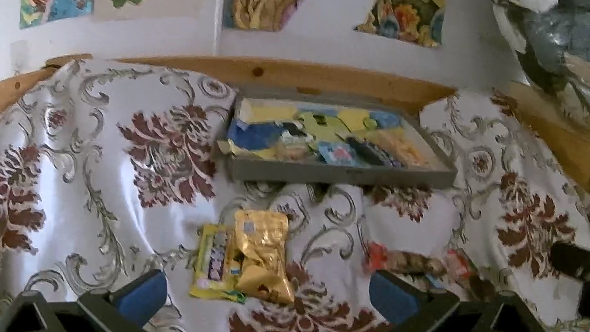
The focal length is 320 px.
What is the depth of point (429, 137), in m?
0.534
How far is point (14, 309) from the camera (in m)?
0.066
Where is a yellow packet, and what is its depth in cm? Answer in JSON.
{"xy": [217, 270], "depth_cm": 33.0}
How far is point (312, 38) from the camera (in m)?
0.644
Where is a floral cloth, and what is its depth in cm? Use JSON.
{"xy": [95, 181], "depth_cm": 33.3}
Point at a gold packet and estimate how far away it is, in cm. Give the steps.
Position in the image: (260, 231)
Edges: (263, 211), (265, 300)
Size in the image = sqrt((265 - 263)**2 + (300 - 211)**2) = 89 px
Real size ~ 10.0 cm
Depth = focal length * real size / size in the image = 320 * 10.0 / 89 = 36.0 cm
